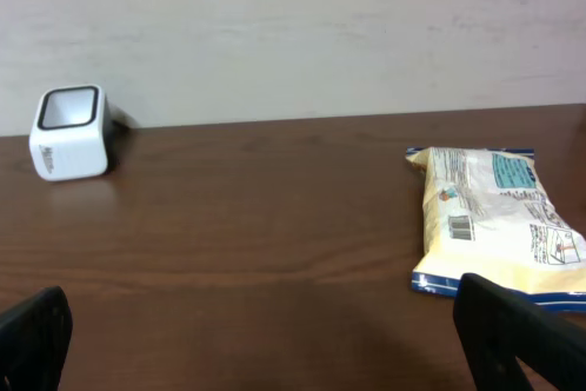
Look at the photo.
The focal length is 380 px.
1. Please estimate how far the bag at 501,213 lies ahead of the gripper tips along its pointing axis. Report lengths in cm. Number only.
20.9
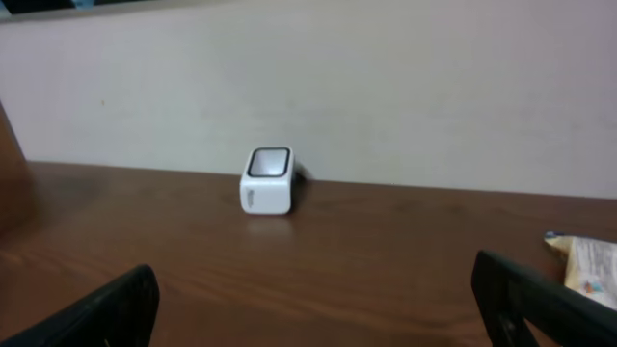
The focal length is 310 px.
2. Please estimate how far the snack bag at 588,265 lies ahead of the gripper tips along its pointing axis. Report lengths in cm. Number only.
19.6
